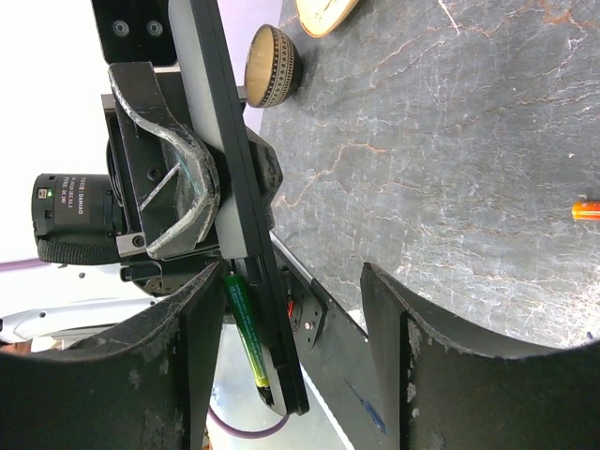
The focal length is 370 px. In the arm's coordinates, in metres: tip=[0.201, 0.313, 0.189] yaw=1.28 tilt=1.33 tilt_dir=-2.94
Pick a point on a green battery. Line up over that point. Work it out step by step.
Green battery: pixel (238, 295)
Where the gripper would land: (539, 271)
Offset right in the image ≈ 0.006 m (measured parallel to the ground, though from here the point appears left of the landing spot)
Offset up in the image ≈ -0.010 m
Image right, in the arm's axes = (cos(yaw), sin(yaw)) = (cos(1.28), sin(1.28)) = (0.287, 0.958)
Image up, in the arm's axes = (-sin(yaw), cos(yaw)) = (-0.958, 0.287)
Move = offset right · image right + offset up · image up = 0.006 · (0.287, 0.958) + (-0.010) · (-0.958, 0.287) = (0.011, 0.003) m
Goal = tip + move = (0.201, 0.313) + (0.011, 0.003) = (0.212, 0.316) m
Length of the move = √(0.011² + 0.003²) = 0.011 m
Lined up already (within 0.02 m)? 0.011 < 0.02, so yes
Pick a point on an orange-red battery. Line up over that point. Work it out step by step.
Orange-red battery: pixel (584, 210)
Where the gripper would land: (539, 271)
Offset right in the image ≈ 0.033 m
Offset up in the image ≈ 0.033 m
Image right, in the arm's axes = (cos(yaw), sin(yaw)) = (cos(1.28), sin(1.28)) = (0.287, 0.958)
Image up, in the arm's axes = (-sin(yaw), cos(yaw)) = (-0.958, 0.287)
Move = offset right · image right + offset up · image up = 0.033 · (0.287, 0.958) + 0.033 · (-0.958, 0.287) = (-0.022, 0.041) m
Goal = tip + move = (0.201, 0.313) + (-0.022, 0.041) = (0.179, 0.354) m
Length of the move = √((-0.022)² + 0.041²) = 0.047 m
Lined up already (within 0.02 m)? 0.047 ≥ 0.02, so no
